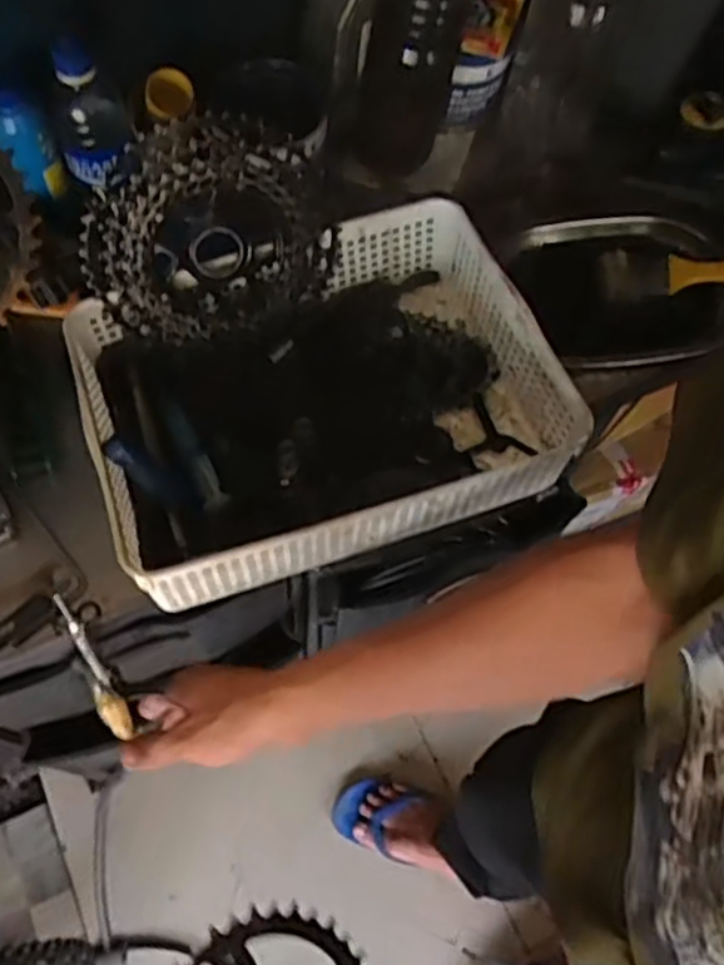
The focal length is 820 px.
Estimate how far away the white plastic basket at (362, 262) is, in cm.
61.4
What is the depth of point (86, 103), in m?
0.651
